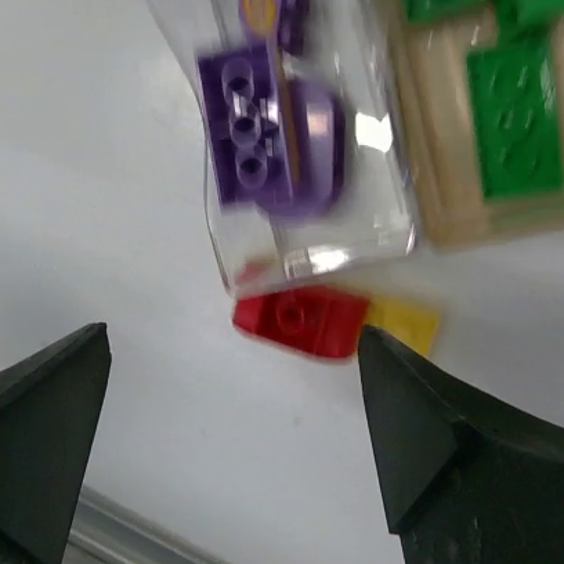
Q1. From this vantage point, how far off is the green brick at pixel x=509, y=75? Measure in cm.
A1. about 21.9 cm

Q2. What's the biggest dimension of the green brick at pixel x=509, y=75? Measure in cm.
A2. about 6.3 cm

